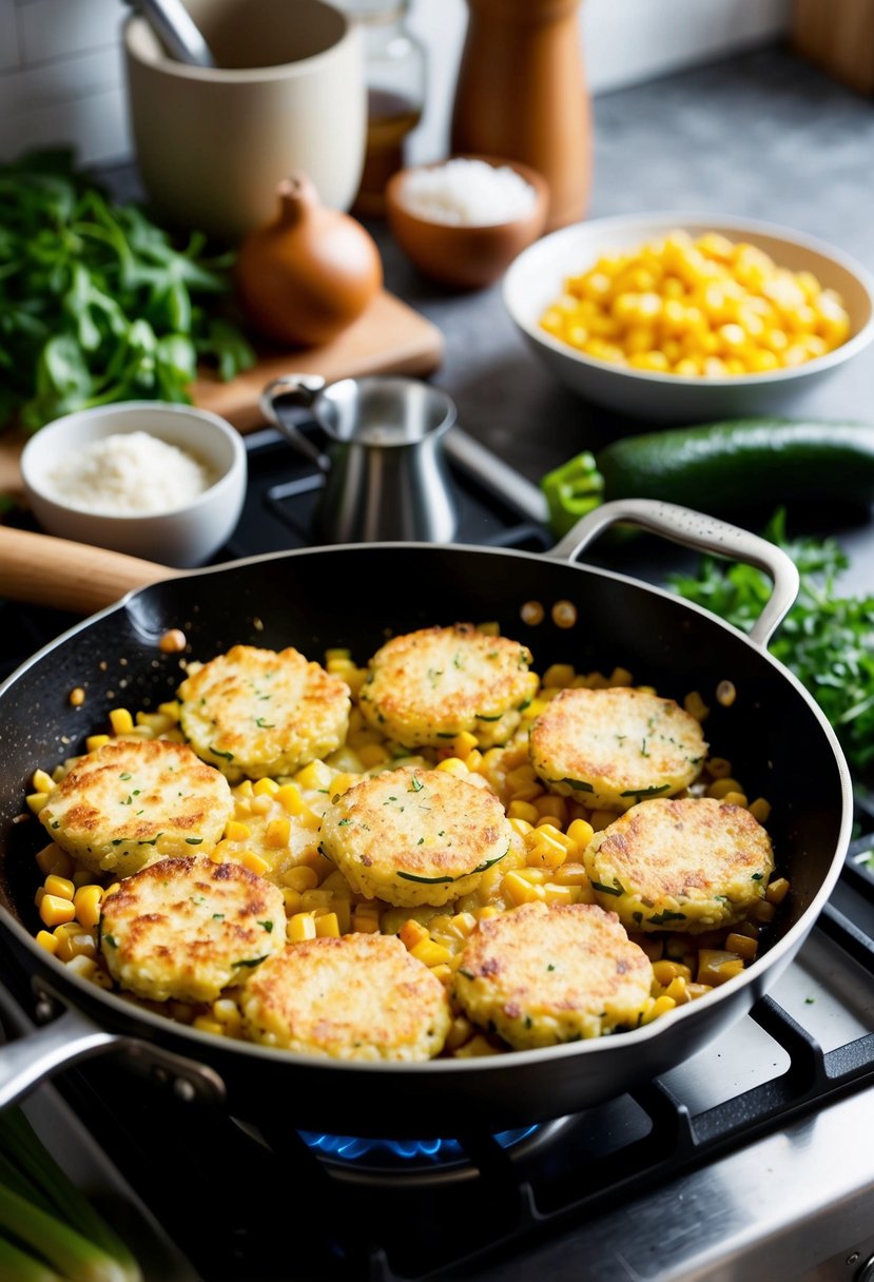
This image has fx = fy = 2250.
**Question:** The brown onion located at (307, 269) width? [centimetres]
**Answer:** Somewhere near 7.8 centimetres.

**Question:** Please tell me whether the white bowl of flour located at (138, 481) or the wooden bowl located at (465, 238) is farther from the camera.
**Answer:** That would be the wooden bowl.

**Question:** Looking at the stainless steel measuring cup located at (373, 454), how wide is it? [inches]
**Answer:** Approximately 3.5 inches.

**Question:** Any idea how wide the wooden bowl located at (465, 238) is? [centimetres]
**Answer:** 8.7 centimetres, roughly.

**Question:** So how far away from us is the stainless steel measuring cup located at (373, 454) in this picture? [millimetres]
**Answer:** The stainless steel measuring cup located at (373, 454) sits about 1093 millimetres away.

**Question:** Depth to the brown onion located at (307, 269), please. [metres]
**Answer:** Maybe 1.205 metres.

